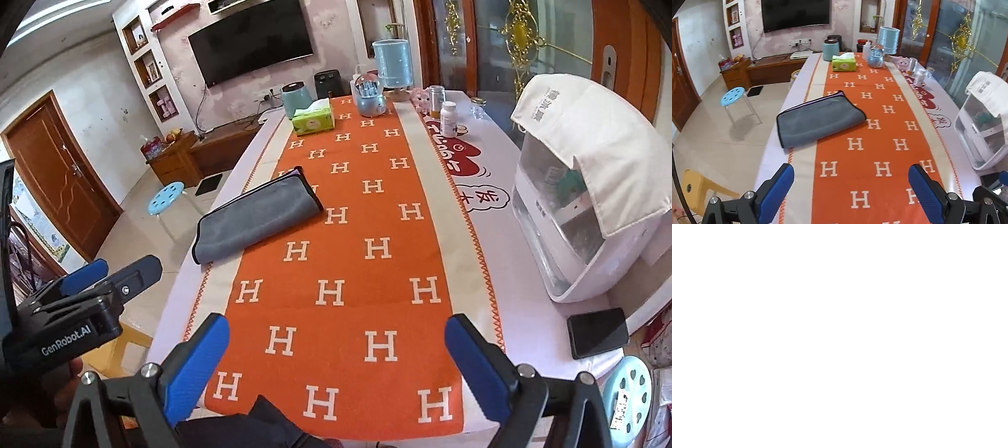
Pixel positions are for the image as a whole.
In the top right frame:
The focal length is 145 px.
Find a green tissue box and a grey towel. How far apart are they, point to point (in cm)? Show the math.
Green tissue box: at (843, 63), depth ~ 75.6 cm
Grey towel: at (820, 119), depth ~ 49.5 cm
Difference in the image plane ~ 33.3 cm
Depth difference = 75.6 - 49.5 = 26.1 cm
Straight-line distance = sqrt(difference in the image plane**2 + depth difference**2) = sqrt(33.3**2 + 26.1**2) = 42.3 cm
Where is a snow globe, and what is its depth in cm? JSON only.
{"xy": [875, 56], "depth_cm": 80.7}
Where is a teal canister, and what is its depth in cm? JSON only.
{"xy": [830, 49], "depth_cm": 83.5}
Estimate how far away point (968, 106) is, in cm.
41.2
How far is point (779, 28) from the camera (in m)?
1.72
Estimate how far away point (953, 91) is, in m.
0.72
